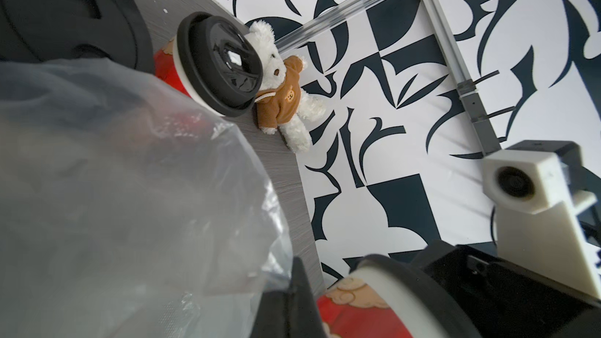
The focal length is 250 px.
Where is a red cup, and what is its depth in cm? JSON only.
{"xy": [208, 62], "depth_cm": 18.9}
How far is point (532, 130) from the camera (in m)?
0.52
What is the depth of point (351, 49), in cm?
73.0
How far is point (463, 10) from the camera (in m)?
0.60
